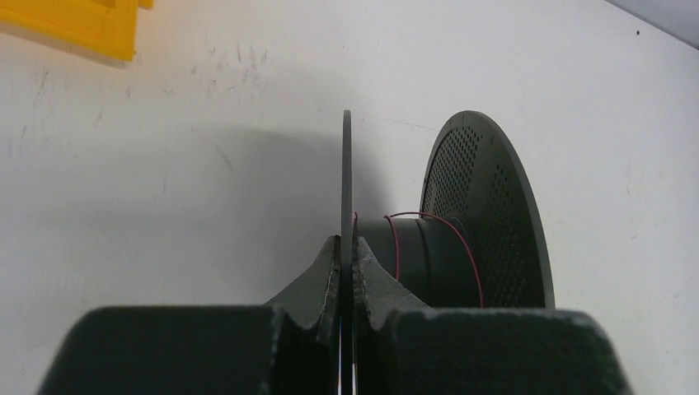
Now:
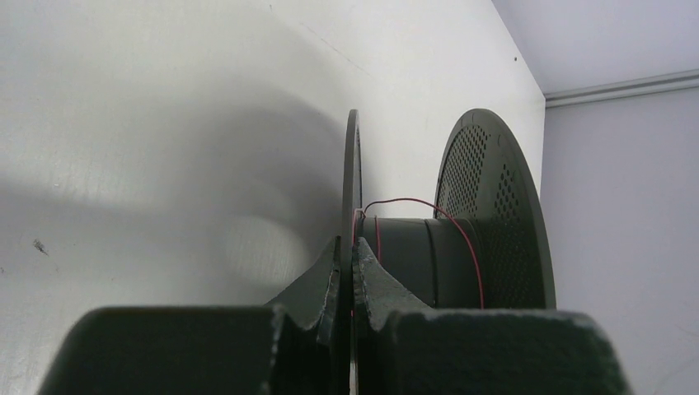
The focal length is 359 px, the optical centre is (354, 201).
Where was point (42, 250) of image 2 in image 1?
hidden
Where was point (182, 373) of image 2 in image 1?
on the gripper
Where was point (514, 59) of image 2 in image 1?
[636, 33]
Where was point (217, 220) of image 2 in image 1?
hidden
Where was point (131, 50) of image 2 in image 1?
[286, 188]
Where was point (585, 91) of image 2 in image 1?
out of view
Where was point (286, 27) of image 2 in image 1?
[377, 128]
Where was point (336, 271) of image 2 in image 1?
on the gripper
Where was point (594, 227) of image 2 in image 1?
out of view
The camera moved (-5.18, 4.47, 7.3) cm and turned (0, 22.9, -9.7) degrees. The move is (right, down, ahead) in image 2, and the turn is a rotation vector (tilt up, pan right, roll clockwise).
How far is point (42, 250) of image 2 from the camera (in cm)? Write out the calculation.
In image 1: hidden, so can't triangulate
Estimated depth ≈ 14.7 cm
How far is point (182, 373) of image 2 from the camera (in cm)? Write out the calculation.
In image 1: it moves with the camera, so can't triangulate
Estimated depth ≈ 3.0 cm
